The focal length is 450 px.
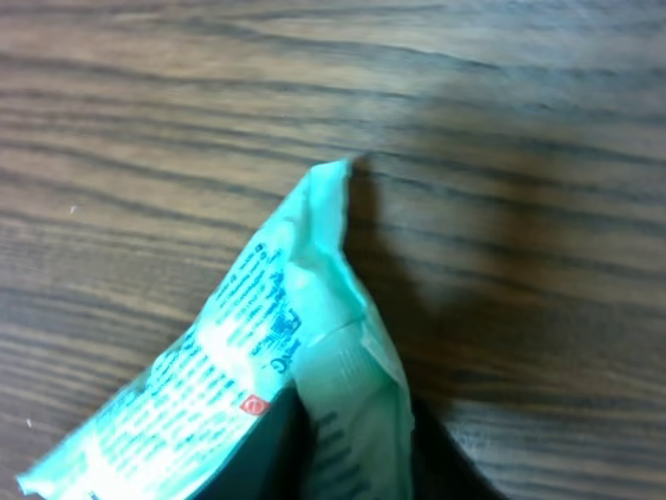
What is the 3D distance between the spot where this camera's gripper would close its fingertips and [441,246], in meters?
0.040

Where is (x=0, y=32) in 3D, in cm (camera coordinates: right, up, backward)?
(-8.5, 5.6, -11.9)

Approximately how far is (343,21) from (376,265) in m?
0.053

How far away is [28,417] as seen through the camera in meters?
0.143

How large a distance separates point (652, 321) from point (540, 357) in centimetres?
2.3

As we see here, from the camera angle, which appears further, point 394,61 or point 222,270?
point 222,270

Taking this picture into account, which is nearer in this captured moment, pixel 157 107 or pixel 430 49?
pixel 430 49

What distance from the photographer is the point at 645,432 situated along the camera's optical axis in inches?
3.61

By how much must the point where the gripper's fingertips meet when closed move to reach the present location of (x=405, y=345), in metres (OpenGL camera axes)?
(0.012, 0.013, -0.009)

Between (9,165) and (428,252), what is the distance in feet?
0.378

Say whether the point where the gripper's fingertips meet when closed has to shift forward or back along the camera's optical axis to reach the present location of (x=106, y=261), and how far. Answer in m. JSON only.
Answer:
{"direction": "forward", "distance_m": 0.028}

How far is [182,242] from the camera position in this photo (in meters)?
0.115

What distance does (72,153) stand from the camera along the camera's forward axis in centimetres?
11.9

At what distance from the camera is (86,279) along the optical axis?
0.413 feet

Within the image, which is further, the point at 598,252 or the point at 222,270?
the point at 222,270

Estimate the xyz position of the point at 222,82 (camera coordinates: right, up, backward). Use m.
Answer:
(-0.025, 0.038, -0.104)

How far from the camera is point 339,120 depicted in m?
0.098

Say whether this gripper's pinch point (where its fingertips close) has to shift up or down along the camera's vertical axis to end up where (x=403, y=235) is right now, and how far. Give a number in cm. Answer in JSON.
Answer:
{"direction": "up", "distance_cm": 3.8}

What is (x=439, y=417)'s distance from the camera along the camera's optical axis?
10.4cm

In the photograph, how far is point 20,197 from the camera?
0.127 metres

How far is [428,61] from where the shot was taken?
0.297 ft

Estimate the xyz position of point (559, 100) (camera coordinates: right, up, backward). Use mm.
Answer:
(44, 29, -85)

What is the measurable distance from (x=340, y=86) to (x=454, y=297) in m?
0.052

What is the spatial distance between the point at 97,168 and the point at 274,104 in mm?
51

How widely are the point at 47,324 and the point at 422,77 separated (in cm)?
12.3
